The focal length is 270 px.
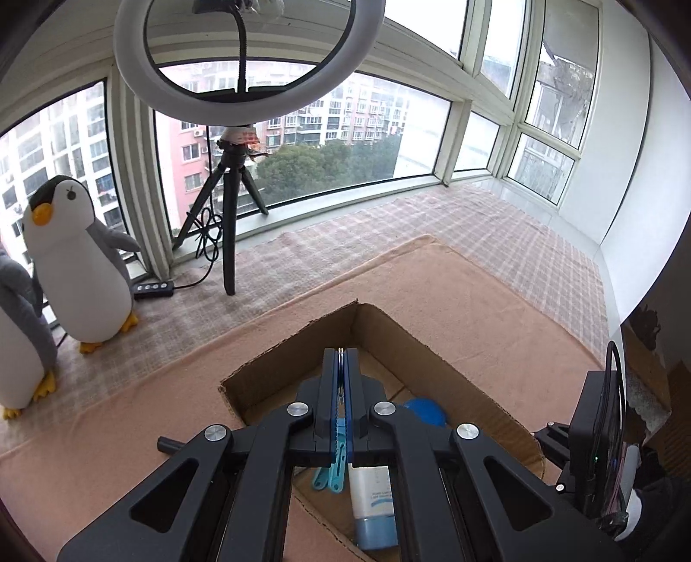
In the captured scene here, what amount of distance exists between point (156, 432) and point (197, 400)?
2.31 inches

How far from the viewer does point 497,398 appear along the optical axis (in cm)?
26.2

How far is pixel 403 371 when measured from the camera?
26.1 centimetres

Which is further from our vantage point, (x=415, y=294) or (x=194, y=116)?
(x=415, y=294)

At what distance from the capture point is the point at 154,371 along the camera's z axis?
23.5 centimetres

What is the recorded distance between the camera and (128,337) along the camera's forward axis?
256 mm

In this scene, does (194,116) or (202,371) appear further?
(202,371)

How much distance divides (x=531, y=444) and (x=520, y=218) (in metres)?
0.87

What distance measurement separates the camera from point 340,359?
0.12m

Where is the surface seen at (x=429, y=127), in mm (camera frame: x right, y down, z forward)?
(277, -494, 682)

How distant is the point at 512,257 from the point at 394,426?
0.62 metres

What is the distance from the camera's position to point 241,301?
332 mm

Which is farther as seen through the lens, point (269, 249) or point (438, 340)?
point (269, 249)

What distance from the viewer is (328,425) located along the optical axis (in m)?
0.07

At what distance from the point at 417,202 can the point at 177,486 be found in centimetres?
72.6

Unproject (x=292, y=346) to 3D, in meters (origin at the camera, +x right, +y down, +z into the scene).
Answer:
(-0.043, 0.052, 0.229)

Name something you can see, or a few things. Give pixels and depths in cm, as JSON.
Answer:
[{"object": "tripod", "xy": [233, 208], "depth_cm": 30.4}, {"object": "black tube", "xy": [171, 445], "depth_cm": 16.9}]

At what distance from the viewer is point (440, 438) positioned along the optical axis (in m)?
0.07
